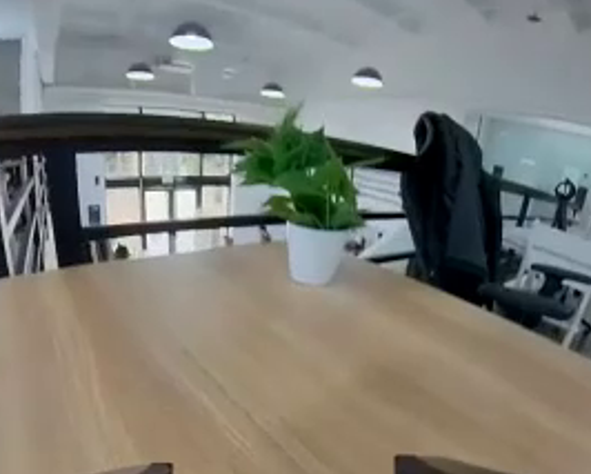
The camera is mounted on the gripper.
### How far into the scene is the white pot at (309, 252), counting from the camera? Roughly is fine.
55 centimetres

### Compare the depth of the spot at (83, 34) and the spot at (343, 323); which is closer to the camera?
the spot at (343, 323)

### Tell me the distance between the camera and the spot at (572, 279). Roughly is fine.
106 centimetres

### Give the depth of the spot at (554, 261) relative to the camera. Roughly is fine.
141 centimetres

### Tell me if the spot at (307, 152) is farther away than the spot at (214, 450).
yes

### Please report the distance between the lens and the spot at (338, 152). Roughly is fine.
101 centimetres

